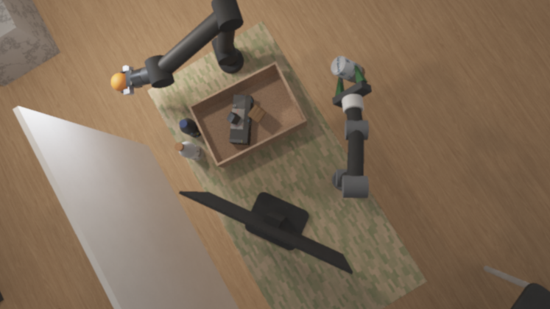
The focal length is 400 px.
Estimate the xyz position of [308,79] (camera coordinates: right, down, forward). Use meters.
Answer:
(0.194, -0.442, 2.314)

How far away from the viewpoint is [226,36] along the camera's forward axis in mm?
1350

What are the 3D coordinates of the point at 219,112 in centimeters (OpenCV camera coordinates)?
(-23.1, -17.5, 164.2)

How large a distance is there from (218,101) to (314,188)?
52.6 cm

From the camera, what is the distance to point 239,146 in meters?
1.620

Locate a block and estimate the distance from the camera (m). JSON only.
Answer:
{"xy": [257, 113], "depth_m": 1.502}

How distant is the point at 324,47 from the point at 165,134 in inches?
42.07

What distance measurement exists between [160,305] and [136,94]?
138.1 cm

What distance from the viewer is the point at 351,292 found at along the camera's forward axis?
5.016ft

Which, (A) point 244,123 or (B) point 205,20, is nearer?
(B) point 205,20

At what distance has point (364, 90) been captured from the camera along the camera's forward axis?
49.57 inches

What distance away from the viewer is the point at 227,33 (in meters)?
1.330

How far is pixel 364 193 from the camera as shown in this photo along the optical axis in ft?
3.620

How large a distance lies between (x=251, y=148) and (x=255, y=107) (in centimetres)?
15.4

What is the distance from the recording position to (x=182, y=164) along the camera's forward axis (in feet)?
7.638

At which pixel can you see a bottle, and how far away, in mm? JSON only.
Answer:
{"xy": [189, 127], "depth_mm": 1509}

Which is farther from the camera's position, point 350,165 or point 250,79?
point 250,79

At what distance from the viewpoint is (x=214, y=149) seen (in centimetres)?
158.1

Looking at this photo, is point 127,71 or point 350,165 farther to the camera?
point 127,71
